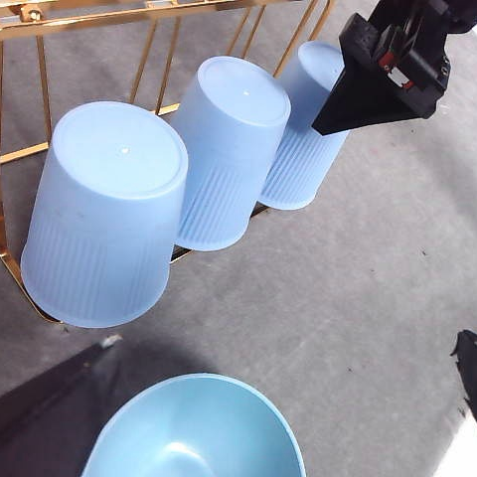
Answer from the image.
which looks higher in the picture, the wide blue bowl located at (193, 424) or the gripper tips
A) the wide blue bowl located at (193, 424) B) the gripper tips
B
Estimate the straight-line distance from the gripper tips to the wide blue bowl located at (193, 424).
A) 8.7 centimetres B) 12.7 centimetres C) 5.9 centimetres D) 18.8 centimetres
D
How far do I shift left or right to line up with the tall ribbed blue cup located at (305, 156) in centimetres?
1.1 centimetres to the right
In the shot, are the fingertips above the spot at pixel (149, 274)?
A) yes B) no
B
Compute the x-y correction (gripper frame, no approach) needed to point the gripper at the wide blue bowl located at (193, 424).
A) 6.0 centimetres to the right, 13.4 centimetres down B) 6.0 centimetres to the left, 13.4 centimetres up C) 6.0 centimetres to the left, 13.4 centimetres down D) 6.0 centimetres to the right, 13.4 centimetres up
C
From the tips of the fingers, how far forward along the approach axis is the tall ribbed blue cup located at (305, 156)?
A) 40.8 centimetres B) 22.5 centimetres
B
